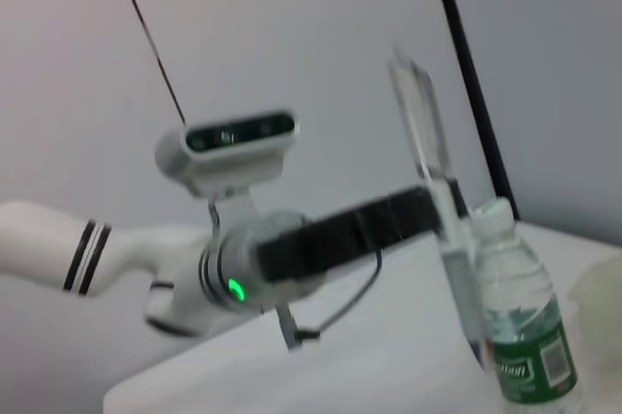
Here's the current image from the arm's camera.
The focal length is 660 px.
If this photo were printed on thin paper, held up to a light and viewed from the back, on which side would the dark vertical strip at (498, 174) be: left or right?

left

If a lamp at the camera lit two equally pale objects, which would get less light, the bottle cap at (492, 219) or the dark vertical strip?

the dark vertical strip

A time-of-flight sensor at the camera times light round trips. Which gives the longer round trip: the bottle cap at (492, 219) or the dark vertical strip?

the dark vertical strip

